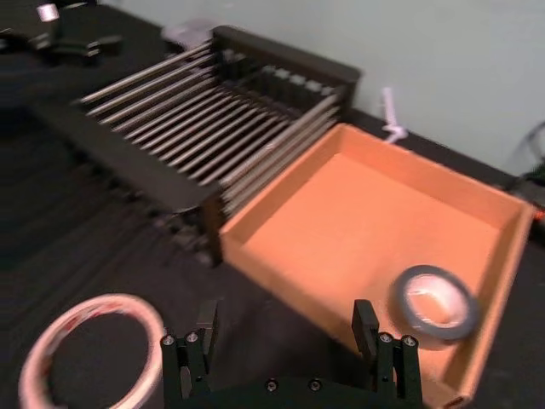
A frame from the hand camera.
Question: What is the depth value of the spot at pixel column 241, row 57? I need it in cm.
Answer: Somewhere near 45.6 cm.

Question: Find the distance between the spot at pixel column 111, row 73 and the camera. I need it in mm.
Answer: The depth is 534 mm.

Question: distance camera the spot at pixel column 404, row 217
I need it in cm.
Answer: Roughly 33.5 cm.

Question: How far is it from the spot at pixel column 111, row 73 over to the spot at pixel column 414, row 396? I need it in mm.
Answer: Around 589 mm, point to point.

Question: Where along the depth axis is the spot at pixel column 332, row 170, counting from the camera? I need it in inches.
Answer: I'd say 15.0 in.

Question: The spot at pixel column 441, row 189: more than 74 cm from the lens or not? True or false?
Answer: False

